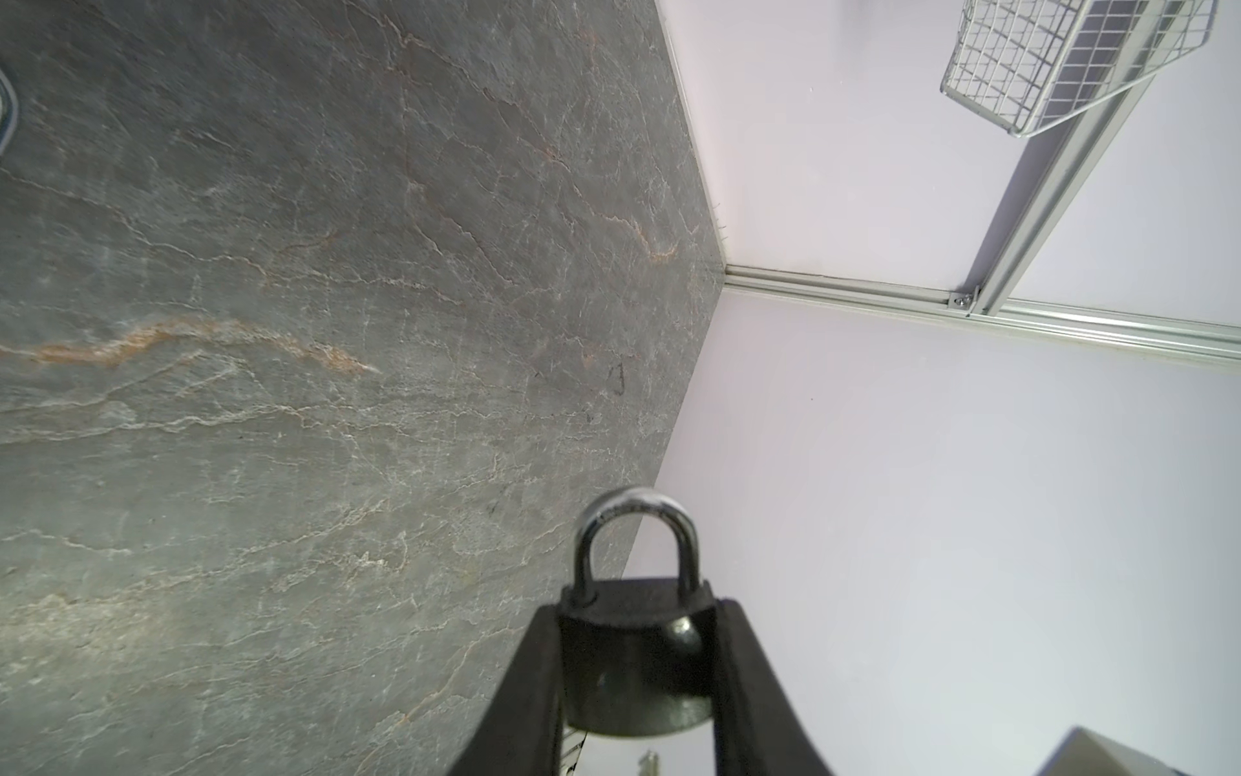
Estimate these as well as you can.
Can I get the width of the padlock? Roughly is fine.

3 cm.

